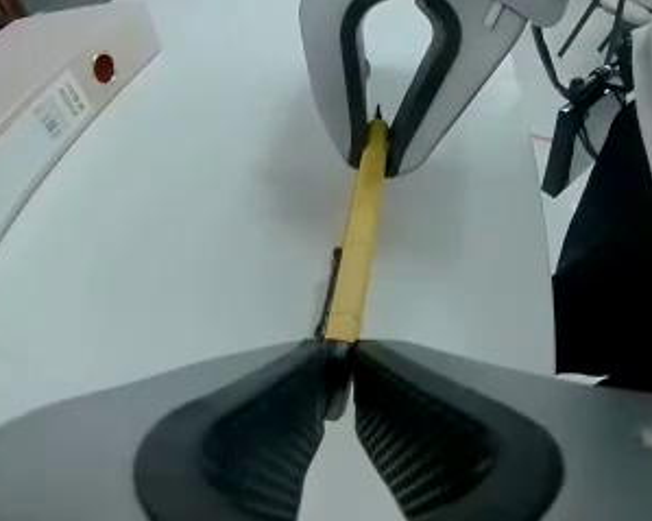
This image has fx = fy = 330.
| 3D distance between point (x=349, y=46) and point (x=73, y=1) (inches) | 130 |
| foreground pick, point (x=66, y=73) vs the knife @ (x=365, y=234) | knife @ (x=365, y=234) |
| point (x=349, y=46) camera range (inches) | 5 |
| estimated 3D distance, the knife @ (x=365, y=234) to point (x=66, y=73) (inches) | 10 |
| 3D dist point (x=234, y=376) to point (x=546, y=391) (inches) | 3 |
| point (x=373, y=62) camera distance (inches) | 10 |
